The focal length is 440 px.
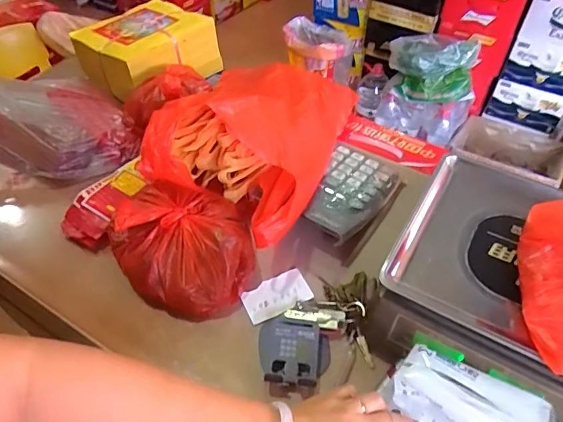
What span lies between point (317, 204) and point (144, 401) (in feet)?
1.234

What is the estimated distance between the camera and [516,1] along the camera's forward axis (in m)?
1.505

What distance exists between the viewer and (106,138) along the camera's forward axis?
0.706 meters

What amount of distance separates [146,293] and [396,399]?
0.323 meters

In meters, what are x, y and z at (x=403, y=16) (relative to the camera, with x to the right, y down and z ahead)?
(0.463, -0.738, 1.670)

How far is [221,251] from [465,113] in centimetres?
149.4

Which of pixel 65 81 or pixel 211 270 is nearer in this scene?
pixel 211 270

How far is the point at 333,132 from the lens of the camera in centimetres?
69.7

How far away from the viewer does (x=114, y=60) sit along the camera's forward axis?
2.520 ft

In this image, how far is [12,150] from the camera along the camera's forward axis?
0.692 metres

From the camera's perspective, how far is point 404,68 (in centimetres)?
164.9

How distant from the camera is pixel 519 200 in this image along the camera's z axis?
583 millimetres

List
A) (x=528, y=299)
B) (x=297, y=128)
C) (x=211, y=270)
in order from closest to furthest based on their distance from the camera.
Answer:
(x=528, y=299) → (x=211, y=270) → (x=297, y=128)

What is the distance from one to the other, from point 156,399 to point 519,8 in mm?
1721

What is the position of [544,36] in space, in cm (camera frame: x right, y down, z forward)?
(90.4, -59.8, 151.3)

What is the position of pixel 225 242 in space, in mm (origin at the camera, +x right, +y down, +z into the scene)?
(-69, 39, 544)

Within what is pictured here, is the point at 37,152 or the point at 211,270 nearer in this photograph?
the point at 211,270

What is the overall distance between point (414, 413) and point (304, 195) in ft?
0.961

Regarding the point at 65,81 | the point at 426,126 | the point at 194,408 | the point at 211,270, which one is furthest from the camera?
the point at 426,126

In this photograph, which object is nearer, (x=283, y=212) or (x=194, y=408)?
(x=194, y=408)

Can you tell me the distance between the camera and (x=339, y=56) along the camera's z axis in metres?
1.820

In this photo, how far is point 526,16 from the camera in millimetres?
1512

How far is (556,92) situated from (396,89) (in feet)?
1.869
